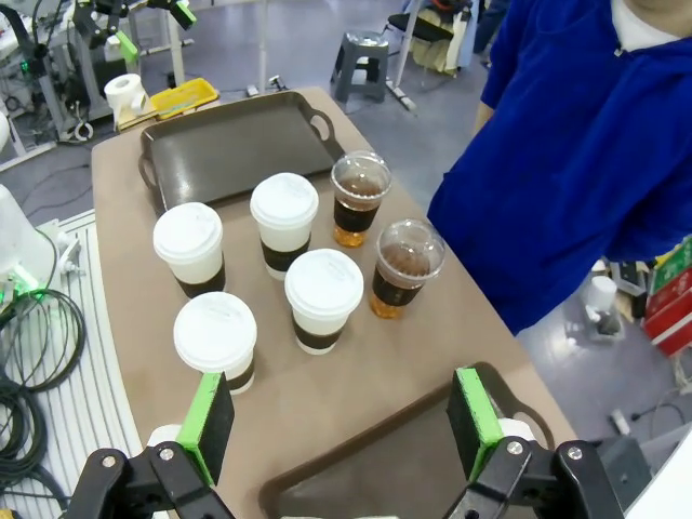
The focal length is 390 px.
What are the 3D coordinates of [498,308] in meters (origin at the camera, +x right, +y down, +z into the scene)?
(0.316, 0.079, 0.769)

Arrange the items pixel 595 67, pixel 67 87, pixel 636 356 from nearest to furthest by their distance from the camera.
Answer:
1. pixel 595 67
2. pixel 636 356
3. pixel 67 87

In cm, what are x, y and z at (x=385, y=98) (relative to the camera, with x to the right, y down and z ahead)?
(26.8, -118.1, 251.7)

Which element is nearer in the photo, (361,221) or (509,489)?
(509,489)

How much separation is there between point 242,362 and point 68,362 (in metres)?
0.49

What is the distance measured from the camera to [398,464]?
19.18 inches

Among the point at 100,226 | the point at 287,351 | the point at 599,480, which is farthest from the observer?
the point at 100,226

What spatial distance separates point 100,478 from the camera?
75 millimetres

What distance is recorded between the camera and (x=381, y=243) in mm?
501

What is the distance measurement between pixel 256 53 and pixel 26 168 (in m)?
1.90

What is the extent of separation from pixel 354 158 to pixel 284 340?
28.9 centimetres

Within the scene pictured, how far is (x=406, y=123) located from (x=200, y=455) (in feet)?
8.27

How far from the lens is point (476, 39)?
9.680 ft

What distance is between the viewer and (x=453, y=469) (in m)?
0.49

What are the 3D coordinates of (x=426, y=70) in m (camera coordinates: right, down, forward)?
(0.646, -1.612, 2.842)

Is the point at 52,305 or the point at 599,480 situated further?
the point at 52,305

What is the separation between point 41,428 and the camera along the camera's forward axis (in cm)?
52.1

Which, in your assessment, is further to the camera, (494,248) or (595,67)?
(494,248)

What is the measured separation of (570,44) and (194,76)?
271.8 centimetres

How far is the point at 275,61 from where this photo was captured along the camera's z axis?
265.6 centimetres

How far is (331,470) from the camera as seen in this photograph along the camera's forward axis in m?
0.47

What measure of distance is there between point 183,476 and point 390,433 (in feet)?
1.56

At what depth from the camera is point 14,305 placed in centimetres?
61.8
